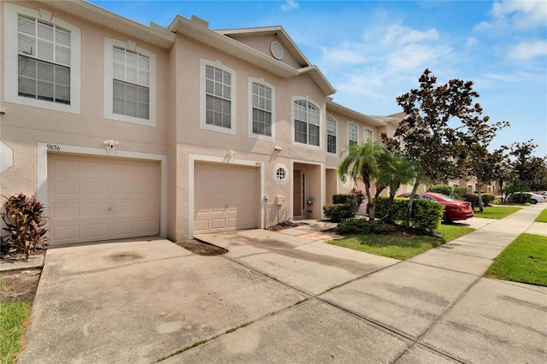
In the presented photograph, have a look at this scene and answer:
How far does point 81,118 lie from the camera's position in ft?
22.6

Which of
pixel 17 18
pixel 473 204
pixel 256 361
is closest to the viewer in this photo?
pixel 256 361

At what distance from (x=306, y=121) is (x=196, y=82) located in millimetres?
5547

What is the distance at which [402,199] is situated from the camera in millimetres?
10477

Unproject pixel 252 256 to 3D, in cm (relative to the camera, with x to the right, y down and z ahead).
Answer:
(-50, 179, 611)

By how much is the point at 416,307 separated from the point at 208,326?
2911 millimetres

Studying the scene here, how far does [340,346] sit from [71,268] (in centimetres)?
517

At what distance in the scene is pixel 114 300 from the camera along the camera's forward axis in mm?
3709

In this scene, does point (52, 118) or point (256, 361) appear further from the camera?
point (52, 118)

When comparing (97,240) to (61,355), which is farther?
(97,240)

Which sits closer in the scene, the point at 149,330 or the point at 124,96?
the point at 149,330

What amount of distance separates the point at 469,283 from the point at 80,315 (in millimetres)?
6185

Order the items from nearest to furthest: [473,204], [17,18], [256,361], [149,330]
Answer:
[256,361]
[149,330]
[17,18]
[473,204]

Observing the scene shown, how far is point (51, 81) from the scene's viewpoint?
21.5 ft

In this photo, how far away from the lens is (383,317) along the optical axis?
11.0 feet

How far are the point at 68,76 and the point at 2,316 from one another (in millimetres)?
6091

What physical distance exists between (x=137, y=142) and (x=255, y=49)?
579cm

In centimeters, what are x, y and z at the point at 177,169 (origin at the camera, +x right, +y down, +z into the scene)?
(-292, -38, 777)

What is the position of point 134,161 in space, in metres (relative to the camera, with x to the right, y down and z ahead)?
(-4.30, -0.62, 7.92)

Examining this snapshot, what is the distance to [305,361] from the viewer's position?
2.49 metres

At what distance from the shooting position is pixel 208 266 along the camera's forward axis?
5.34m

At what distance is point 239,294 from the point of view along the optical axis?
3.99m

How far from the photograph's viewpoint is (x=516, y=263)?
569cm
